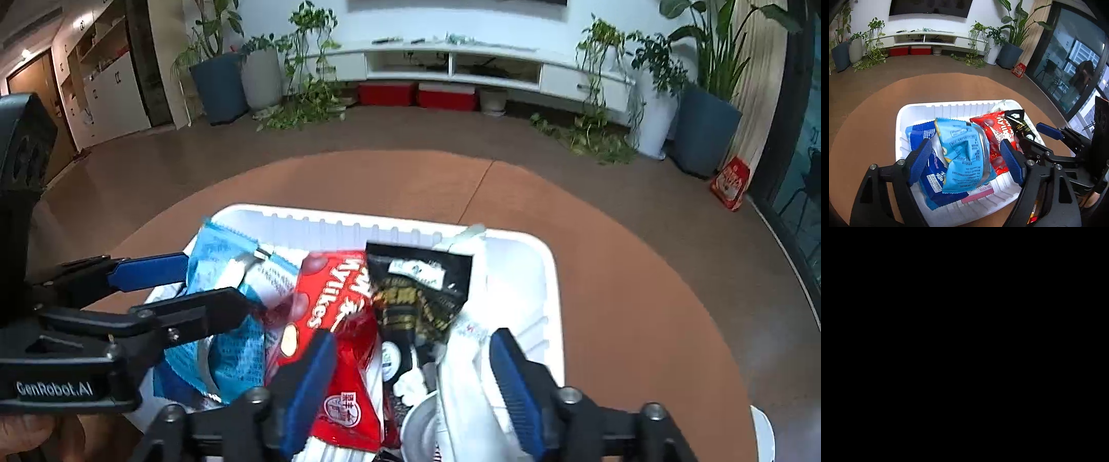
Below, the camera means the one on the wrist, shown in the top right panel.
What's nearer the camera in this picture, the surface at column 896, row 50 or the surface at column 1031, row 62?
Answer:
The surface at column 896, row 50.
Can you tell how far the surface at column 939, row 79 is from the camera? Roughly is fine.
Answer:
Approx. 0.3 m.
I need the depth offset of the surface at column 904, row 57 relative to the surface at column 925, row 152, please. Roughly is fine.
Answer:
Approx. 1.3 m.
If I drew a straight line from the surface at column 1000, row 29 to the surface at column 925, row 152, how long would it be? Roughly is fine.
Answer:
Approx. 2.2 m.
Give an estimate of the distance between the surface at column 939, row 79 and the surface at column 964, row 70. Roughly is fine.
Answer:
Approx. 1.3 m.
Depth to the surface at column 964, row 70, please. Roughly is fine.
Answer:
Approx. 1.5 m.
